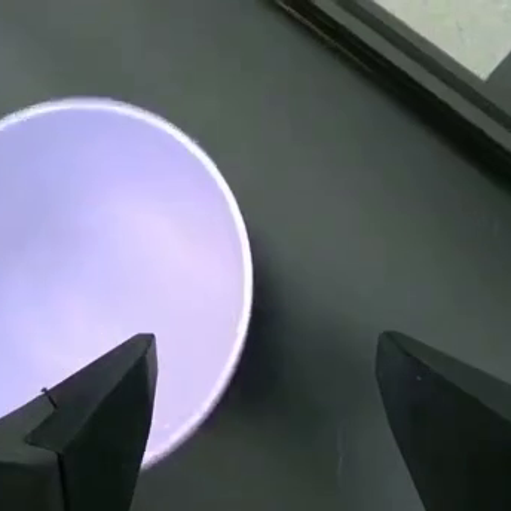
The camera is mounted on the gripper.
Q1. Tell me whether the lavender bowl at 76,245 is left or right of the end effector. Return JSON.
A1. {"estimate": "left"}

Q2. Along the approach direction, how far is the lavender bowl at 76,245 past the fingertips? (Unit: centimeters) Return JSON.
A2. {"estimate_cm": 14.7}

